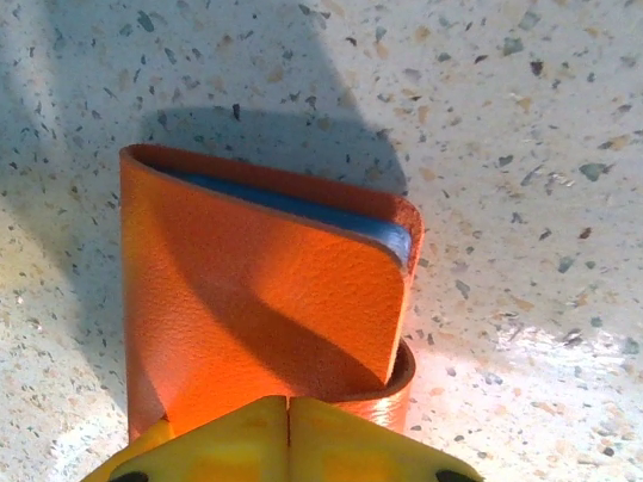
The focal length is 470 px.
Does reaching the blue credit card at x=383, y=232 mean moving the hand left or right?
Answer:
right
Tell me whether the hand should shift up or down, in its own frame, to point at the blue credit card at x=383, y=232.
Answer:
up
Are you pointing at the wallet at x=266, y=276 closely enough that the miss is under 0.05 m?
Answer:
yes
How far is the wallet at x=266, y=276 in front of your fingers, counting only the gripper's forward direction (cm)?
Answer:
1.7 cm
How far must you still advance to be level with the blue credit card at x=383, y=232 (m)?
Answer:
0.018 m
